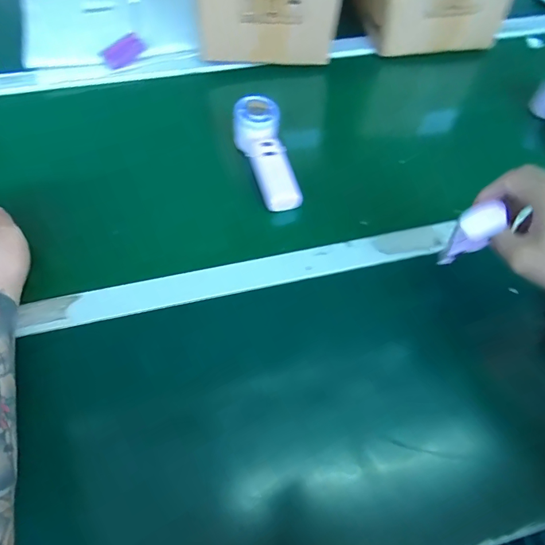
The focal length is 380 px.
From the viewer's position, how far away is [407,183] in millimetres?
941

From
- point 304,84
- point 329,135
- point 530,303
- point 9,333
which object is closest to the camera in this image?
point 9,333

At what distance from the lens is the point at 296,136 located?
78.6cm

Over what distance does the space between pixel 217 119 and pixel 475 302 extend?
56.1 cm

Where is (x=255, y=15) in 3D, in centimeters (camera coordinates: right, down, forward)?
(-2.4, -37.6, 61.2)

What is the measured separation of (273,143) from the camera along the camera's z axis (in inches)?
21.16

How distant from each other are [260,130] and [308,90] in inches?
9.60

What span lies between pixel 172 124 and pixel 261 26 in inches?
9.77

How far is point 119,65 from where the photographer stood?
667 mm

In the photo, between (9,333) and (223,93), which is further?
(223,93)

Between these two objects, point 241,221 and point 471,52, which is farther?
point 241,221

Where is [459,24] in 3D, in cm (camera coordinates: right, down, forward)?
(32.5, -42.3, 69.8)

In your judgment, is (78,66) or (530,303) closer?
(530,303)

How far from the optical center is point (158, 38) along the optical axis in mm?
670

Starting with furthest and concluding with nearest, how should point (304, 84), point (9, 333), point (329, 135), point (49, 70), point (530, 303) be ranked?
point (329, 135) → point (304, 84) → point (49, 70) → point (530, 303) → point (9, 333)

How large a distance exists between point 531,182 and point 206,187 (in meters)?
0.638

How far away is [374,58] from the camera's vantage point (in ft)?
2.382

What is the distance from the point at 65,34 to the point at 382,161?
655 mm

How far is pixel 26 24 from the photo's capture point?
724mm

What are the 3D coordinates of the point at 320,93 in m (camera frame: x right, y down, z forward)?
(0.091, -0.322, 0.737)

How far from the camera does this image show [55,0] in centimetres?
77.1

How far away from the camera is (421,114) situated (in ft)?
2.681

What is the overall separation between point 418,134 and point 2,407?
0.868 m
